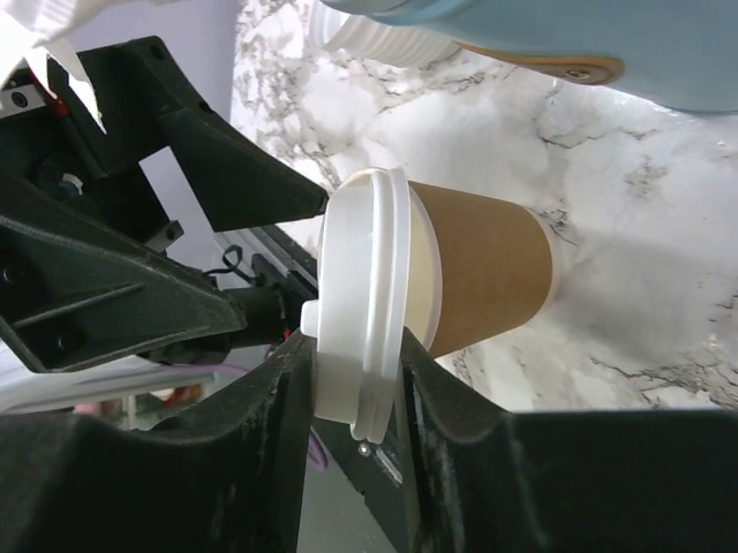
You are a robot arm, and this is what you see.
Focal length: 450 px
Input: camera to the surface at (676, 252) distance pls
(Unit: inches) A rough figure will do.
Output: 7 in.
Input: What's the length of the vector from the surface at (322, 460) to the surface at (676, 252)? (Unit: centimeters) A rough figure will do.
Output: 36 cm.
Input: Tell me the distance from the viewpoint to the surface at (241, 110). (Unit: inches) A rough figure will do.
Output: 23 in.
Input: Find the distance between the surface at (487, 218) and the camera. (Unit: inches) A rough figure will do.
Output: 7 in.
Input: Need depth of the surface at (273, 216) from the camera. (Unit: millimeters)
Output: 238 mm.
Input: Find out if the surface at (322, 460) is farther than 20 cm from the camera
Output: Yes.
